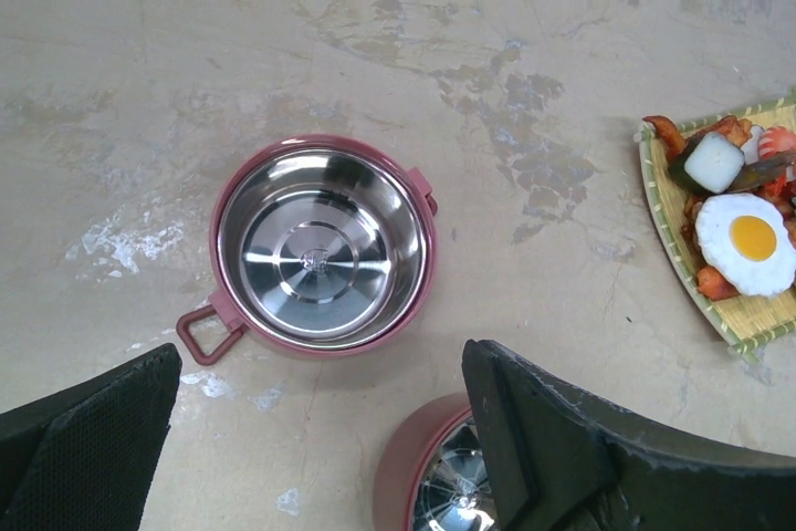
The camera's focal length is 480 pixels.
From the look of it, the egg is 389 millimetres from the camera.
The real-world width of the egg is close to 72 millimetres.
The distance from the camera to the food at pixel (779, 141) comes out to 430 millimetres.
